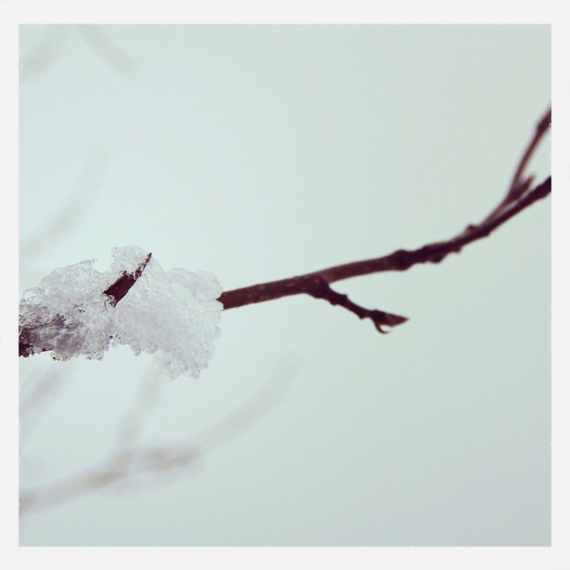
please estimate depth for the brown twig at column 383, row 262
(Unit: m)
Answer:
about 0.137 meters
